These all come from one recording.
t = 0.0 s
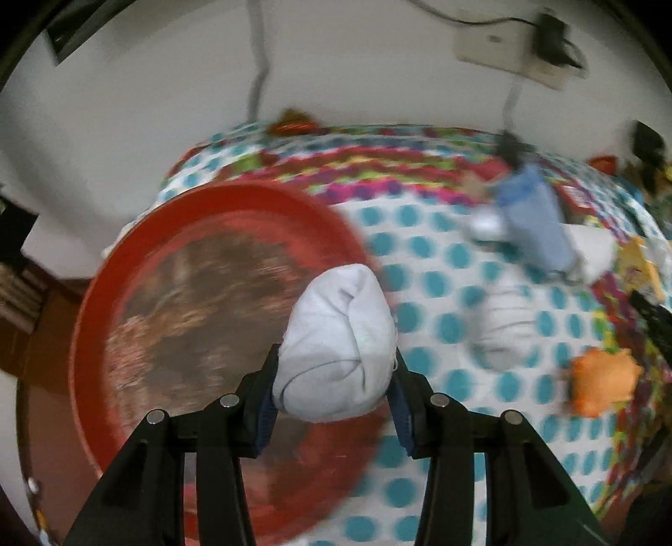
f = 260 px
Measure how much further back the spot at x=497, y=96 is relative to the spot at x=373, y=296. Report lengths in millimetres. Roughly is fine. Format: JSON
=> {"value_mm": 136}
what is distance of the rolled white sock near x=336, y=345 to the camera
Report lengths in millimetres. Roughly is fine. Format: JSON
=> {"value_mm": 87}
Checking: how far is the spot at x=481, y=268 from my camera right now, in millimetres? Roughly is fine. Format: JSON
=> {"value_mm": 199}
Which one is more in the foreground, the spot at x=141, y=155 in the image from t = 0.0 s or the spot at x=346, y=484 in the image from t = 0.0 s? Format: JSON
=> {"value": "spot at x=346, y=484 in the image from t = 0.0 s"}
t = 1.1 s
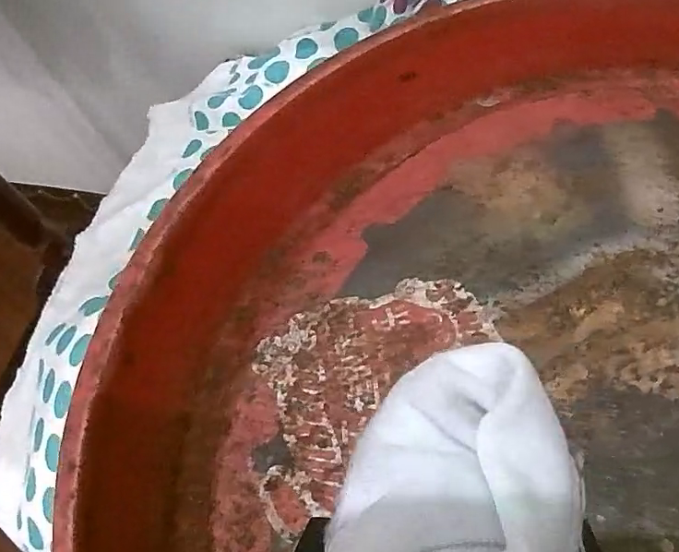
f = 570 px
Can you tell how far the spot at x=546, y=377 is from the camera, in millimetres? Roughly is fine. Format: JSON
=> {"value_mm": 136}
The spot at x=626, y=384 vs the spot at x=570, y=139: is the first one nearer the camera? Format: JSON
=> {"value": true}
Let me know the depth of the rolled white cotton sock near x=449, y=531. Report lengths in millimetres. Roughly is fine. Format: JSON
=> {"value_mm": 77}
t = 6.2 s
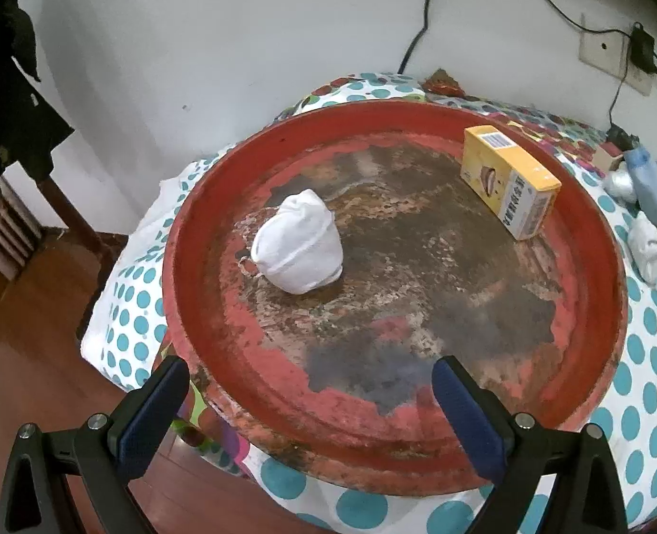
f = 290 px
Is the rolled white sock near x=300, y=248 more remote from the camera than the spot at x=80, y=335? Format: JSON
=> {"value": false}
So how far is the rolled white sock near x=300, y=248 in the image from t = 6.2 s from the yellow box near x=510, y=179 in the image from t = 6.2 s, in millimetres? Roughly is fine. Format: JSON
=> {"value_mm": 156}
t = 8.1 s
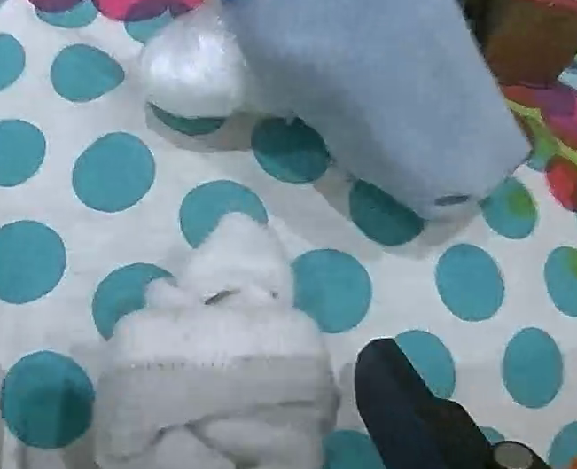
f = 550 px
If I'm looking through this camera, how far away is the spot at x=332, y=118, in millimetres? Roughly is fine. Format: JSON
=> {"value_mm": 132}
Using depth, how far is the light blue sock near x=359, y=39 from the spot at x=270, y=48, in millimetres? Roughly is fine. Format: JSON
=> {"value_mm": 22}
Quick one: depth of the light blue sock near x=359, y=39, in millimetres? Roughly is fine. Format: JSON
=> {"value_mm": 125}
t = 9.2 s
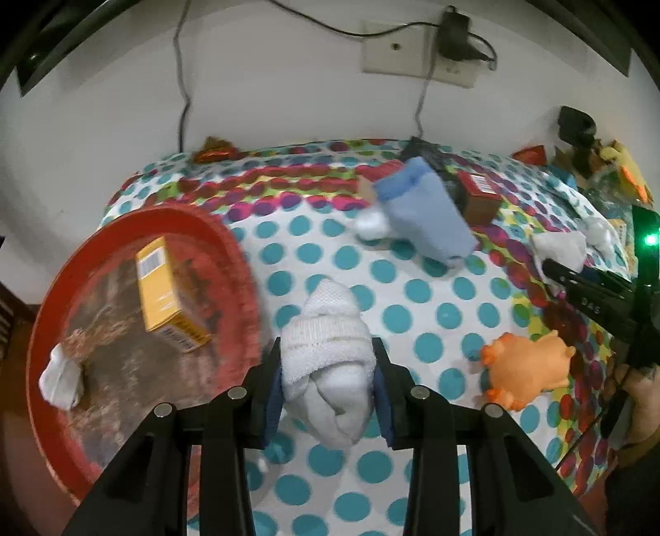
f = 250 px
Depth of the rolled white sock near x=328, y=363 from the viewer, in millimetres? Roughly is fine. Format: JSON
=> {"value_mm": 94}
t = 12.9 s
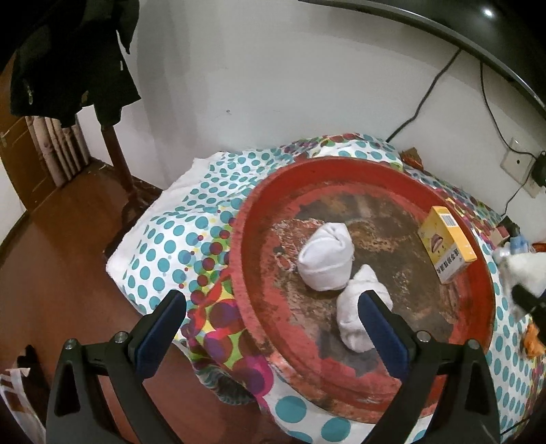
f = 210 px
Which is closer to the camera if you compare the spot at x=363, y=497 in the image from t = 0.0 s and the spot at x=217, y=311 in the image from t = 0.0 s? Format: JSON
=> {"value": "spot at x=363, y=497 in the image from t = 0.0 s"}
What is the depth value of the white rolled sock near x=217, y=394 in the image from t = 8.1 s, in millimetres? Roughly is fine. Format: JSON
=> {"value_mm": 101}
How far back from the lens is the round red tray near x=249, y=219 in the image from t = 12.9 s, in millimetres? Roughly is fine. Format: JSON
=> {"value_mm": 203}
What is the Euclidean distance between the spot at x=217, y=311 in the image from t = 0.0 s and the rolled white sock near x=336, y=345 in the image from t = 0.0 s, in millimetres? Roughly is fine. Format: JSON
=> {"value_mm": 159}
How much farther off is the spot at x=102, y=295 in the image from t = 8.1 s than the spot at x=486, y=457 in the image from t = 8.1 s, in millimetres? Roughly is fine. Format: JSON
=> {"value_mm": 58}
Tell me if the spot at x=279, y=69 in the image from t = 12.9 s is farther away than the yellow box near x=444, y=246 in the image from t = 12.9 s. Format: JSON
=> {"value": true}
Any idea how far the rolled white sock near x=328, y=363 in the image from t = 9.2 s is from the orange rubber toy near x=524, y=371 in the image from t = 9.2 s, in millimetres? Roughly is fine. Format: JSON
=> {"value_mm": 135}
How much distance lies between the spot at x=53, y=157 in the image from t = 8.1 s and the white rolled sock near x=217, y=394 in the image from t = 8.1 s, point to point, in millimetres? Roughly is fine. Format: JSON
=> {"value_mm": 91}
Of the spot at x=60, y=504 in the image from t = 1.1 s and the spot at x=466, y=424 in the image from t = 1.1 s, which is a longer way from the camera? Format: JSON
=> {"value": "spot at x=60, y=504 in the image from t = 1.1 s"}
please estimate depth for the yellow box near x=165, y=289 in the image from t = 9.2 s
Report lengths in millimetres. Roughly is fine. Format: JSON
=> {"value_mm": 154}
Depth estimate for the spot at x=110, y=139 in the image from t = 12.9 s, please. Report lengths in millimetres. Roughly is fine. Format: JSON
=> {"value_mm": 570}
